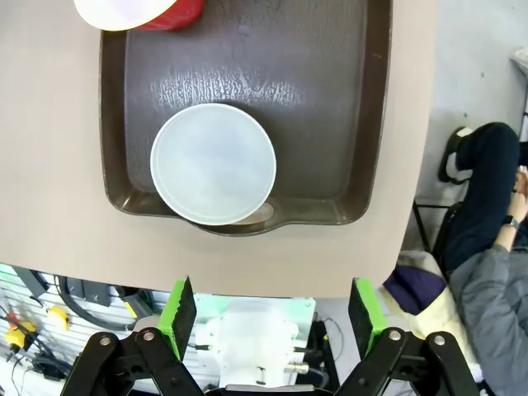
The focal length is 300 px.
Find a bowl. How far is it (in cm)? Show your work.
Pixel: (213, 163)
Edges: (213, 103), (213, 225)
Apparent span = 225 - 103 = 122 px
Physical span: about 11.5 cm
Distance from the camera = focal length * physical span / apparent span = 300 * 11.5 / 122 = 28.3 cm
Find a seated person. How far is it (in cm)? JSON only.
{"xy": [487, 239], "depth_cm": 75.0}
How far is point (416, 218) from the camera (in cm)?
124.4
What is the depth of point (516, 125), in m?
1.179
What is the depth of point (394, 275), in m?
1.049
